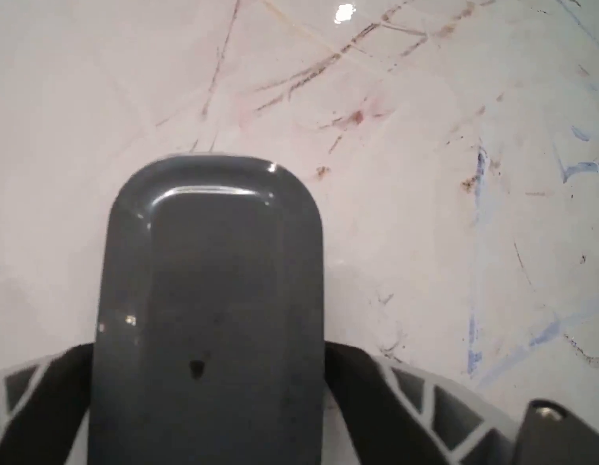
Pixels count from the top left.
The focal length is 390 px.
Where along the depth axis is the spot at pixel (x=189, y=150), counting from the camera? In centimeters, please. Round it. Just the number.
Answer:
12
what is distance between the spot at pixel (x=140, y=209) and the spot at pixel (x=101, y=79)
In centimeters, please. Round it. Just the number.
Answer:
6
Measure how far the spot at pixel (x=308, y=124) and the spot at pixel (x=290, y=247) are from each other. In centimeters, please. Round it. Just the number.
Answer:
5
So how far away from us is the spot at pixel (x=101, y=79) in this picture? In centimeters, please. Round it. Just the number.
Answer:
12
